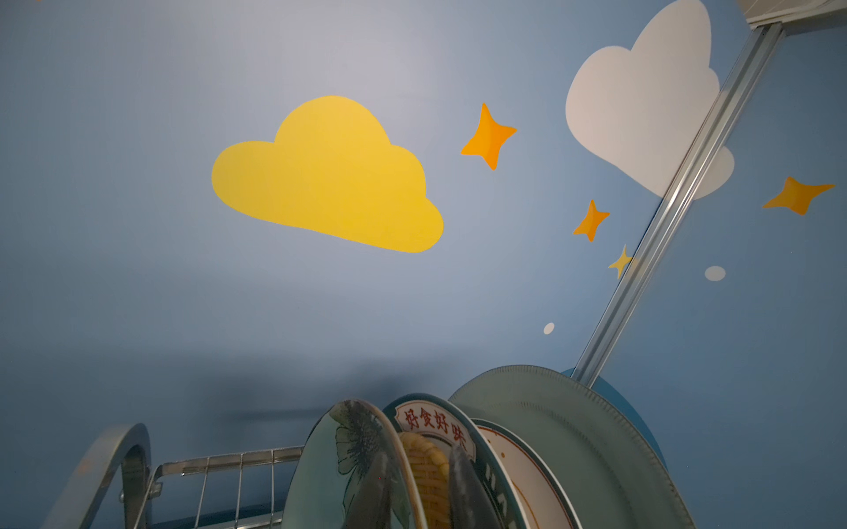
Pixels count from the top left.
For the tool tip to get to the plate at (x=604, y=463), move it 122 mm right, 90 mm down and 61 mm forward.
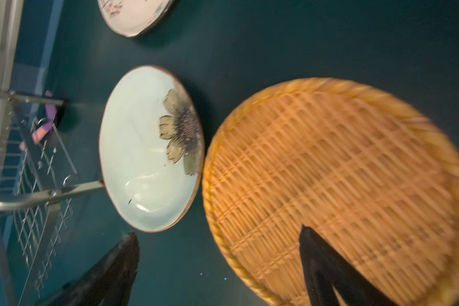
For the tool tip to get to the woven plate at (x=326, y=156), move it 88 mm right, 18 mm up and 51 mm forward.
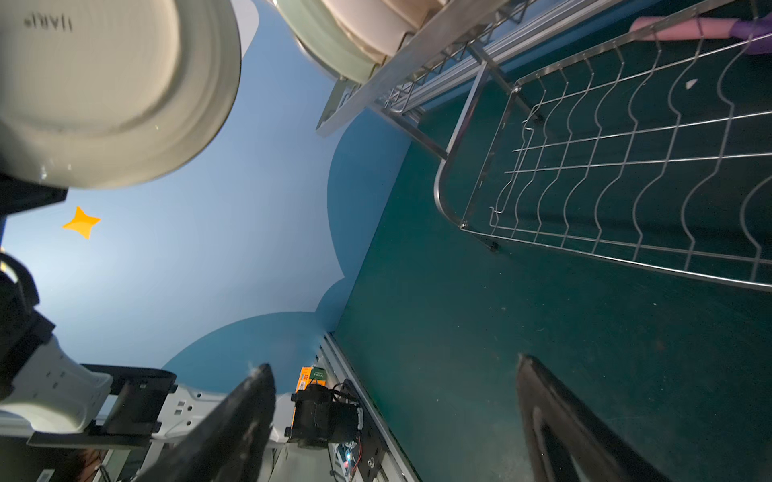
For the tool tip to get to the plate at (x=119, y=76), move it 179 mm left, 87 mm up and 144 mm forward.
